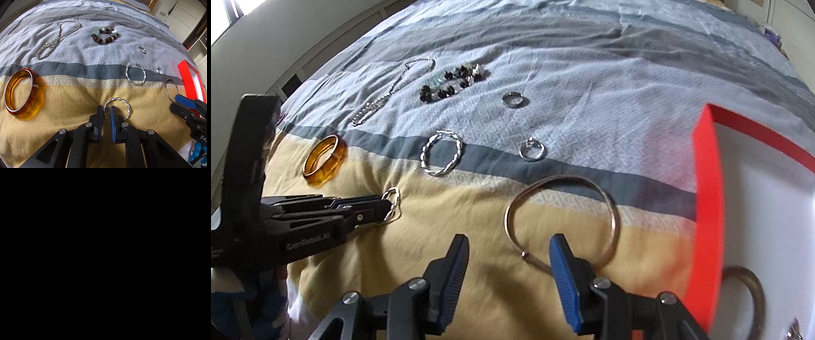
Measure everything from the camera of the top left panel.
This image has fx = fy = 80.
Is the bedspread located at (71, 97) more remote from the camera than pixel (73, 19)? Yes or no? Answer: No.
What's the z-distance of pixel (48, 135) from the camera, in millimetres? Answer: 64 millimetres.
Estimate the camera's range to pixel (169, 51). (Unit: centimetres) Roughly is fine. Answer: I'd say 24 centimetres.
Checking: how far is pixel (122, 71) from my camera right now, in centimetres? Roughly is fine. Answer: Looks like 13 centimetres.
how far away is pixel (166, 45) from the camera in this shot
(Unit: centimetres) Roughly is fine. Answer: Its depth is about 27 centimetres.
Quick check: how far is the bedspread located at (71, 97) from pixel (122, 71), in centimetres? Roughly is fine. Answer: Approximately 9 centimetres.
